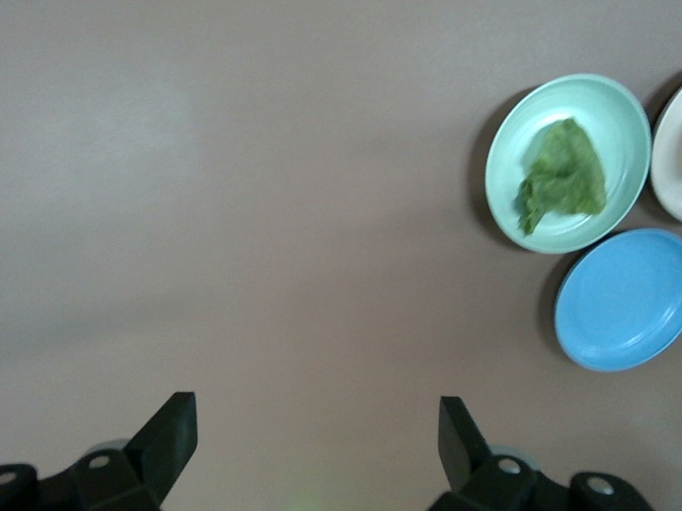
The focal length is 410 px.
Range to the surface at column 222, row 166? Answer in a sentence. The surface at column 222, row 166 sits 446 millimetres from the camera.
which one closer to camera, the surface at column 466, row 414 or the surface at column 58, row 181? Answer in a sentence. Between the surface at column 466, row 414 and the surface at column 58, row 181, the one closer to the camera is the surface at column 466, row 414.
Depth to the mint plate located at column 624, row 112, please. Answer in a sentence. From the viewpoint of this photo, the mint plate located at column 624, row 112 is 460 millimetres away.
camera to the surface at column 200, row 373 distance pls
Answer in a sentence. The surface at column 200, row 373 sits 515 millimetres from the camera.
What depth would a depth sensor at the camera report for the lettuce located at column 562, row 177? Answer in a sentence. The lettuce located at column 562, row 177 lies at roughly 469 millimetres from the camera.
